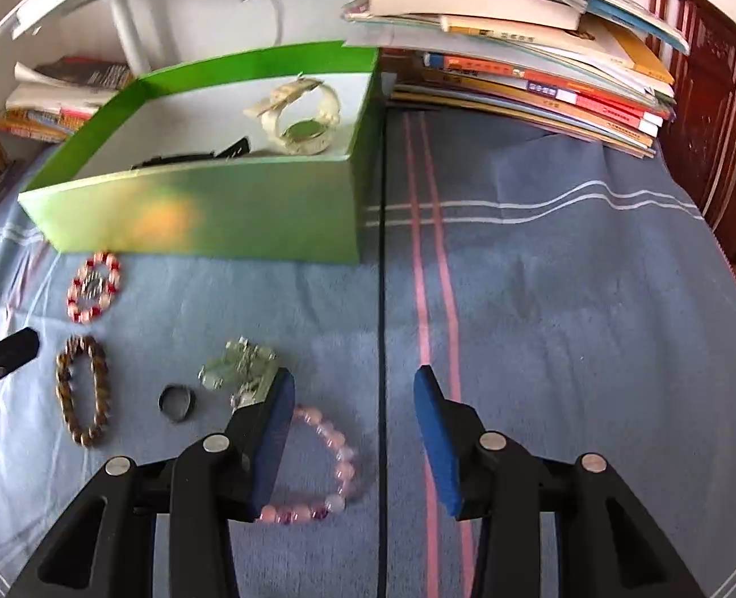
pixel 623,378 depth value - 15.0 cm
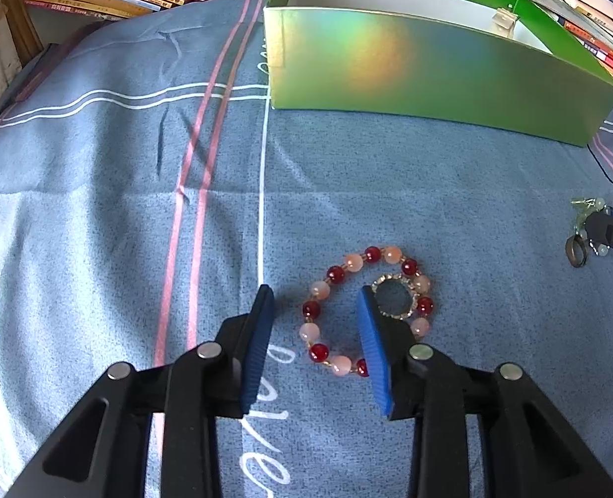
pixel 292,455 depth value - 10.2 cm
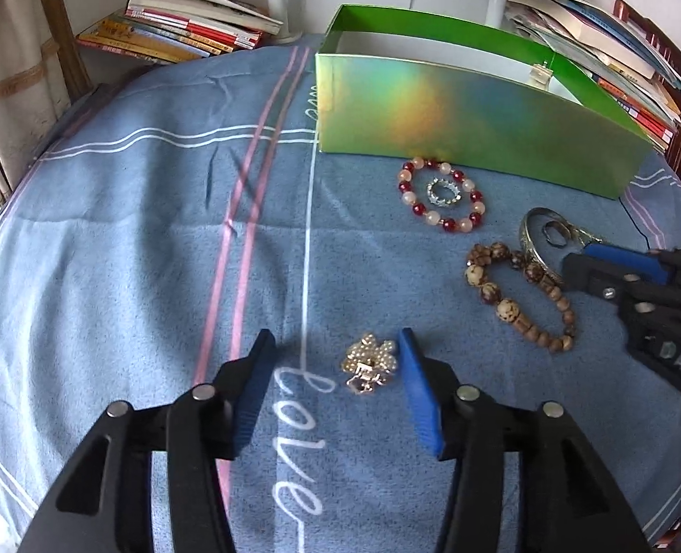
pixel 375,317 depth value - 13.6 cm
